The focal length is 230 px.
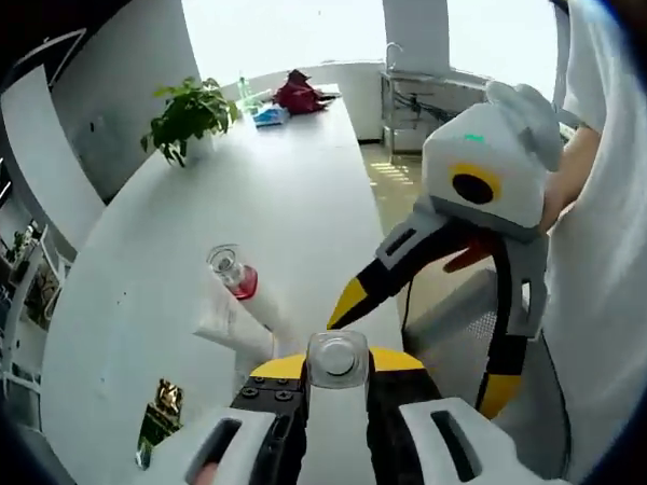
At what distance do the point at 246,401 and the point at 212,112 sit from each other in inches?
32.72

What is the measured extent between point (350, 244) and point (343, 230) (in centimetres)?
3.7

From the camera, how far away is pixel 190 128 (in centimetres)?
63.4

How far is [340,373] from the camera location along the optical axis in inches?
3.50

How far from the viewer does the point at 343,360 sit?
93 millimetres

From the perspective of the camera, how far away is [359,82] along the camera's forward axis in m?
1.693

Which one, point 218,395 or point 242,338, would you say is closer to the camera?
point 242,338

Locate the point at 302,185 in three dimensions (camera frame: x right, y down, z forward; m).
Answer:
(-0.051, -0.139, 0.546)

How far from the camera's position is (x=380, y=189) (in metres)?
1.711

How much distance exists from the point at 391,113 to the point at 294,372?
207.7 centimetres

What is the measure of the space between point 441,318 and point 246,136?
0.934 meters

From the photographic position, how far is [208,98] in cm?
63.2

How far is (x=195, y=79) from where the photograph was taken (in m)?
1.543

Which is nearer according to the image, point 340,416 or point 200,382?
point 340,416

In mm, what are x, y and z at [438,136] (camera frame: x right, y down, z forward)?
(57, -53, 95)

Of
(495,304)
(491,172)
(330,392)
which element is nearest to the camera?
(491,172)

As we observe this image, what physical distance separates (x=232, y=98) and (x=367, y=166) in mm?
1470

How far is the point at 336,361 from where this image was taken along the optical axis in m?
0.093

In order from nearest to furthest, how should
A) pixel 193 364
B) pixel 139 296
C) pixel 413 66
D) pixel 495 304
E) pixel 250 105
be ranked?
pixel 495 304, pixel 193 364, pixel 139 296, pixel 250 105, pixel 413 66

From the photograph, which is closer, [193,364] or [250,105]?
[193,364]

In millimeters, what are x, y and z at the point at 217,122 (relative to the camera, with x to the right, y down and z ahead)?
(-400, -456, 709)

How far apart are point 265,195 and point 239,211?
76 mm

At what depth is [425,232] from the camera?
0.150 meters
